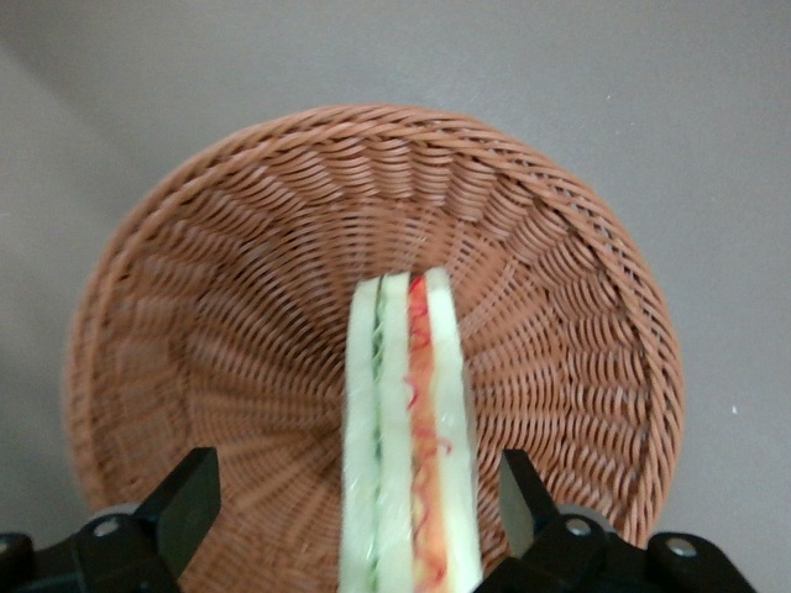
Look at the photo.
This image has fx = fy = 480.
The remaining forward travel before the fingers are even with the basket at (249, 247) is 10.2 cm.
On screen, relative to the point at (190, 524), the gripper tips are higher.
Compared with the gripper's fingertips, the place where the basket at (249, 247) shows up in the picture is higher.
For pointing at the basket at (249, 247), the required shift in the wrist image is up.
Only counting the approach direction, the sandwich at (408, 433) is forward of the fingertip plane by 2.6 cm.
